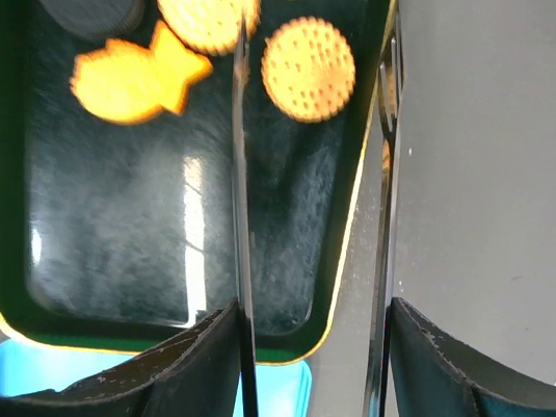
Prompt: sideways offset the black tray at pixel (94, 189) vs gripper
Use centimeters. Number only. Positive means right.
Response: -12.1

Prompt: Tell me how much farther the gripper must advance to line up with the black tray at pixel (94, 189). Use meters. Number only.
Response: 0.086

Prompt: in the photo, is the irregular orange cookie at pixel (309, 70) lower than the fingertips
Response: no

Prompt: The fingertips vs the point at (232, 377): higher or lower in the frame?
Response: higher

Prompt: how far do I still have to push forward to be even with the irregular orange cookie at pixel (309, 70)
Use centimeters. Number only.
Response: 12.5

